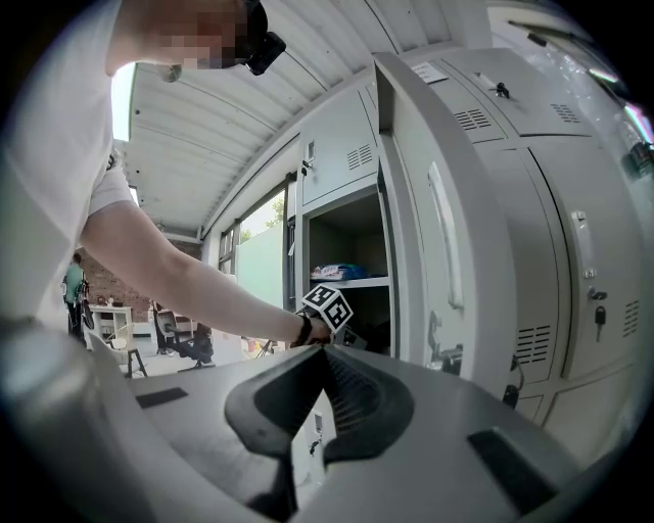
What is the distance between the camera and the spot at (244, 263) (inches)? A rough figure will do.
About 92in

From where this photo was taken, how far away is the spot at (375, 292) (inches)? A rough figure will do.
About 28in

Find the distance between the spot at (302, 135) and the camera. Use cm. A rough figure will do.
About 52cm

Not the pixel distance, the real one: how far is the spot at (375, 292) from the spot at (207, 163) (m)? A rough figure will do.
About 2.59m

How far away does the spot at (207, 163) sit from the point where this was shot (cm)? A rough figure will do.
About 159cm

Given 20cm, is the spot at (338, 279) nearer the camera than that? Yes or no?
No

